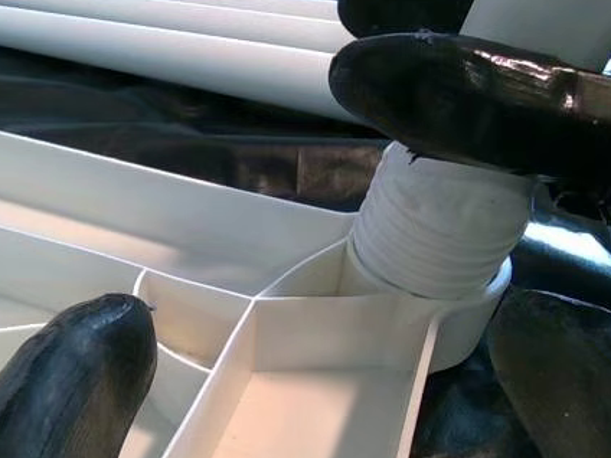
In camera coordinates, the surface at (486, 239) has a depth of 166 millimetres.
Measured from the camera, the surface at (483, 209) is 159 millimetres away.
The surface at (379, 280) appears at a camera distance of 182 millimetres.
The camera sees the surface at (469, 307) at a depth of 180 millimetres.
